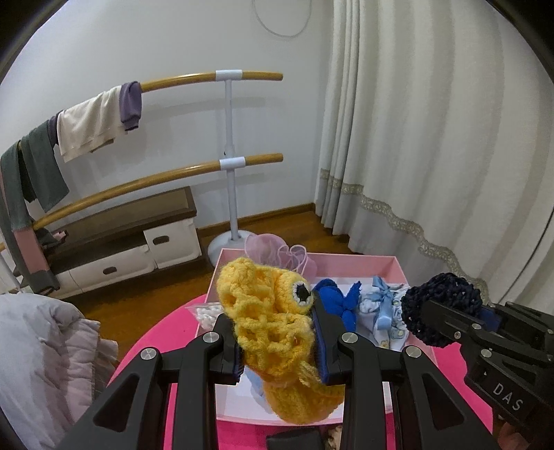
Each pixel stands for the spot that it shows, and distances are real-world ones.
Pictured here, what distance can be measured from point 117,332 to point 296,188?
169.7 cm

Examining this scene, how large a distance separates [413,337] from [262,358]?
0.271 metres

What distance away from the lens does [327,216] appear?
1609mm

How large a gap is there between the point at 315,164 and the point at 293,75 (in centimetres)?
76.0

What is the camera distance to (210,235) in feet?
5.260

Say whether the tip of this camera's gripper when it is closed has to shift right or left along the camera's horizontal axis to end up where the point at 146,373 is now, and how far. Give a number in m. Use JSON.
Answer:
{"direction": "left", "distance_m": 0.043}

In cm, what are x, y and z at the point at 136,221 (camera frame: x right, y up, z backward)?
(-75.4, 10.9, -98.8)

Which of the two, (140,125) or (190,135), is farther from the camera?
(190,135)

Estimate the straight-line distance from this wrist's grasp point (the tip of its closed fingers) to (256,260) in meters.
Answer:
0.163

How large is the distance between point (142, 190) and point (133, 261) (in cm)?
45.4

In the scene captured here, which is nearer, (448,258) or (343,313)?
(343,313)

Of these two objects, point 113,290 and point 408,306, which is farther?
point 113,290

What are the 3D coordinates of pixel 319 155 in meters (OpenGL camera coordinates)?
(0.354, 0.698, -1.644)

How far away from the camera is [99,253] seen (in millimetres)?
928

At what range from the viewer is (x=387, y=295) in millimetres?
239

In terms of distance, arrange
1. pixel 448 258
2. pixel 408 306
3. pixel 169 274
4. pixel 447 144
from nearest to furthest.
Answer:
1. pixel 408 306
2. pixel 447 144
3. pixel 448 258
4. pixel 169 274

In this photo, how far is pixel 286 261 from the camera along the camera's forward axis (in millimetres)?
287

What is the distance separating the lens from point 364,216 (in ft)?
4.146

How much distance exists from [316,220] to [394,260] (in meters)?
1.524

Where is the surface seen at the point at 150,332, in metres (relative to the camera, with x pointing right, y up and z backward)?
(-0.182, -0.132, -0.254)

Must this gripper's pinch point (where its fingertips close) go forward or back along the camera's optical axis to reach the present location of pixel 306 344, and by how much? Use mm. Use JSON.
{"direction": "back", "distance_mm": 49}

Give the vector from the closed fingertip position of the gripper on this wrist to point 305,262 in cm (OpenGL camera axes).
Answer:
(3.9, 0.7, -15.1)

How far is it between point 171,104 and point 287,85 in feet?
2.451

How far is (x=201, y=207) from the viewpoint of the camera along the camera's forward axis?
4.774ft

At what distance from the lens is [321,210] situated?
1762mm

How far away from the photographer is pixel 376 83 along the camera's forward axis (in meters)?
0.861

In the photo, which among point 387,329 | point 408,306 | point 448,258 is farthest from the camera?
point 448,258
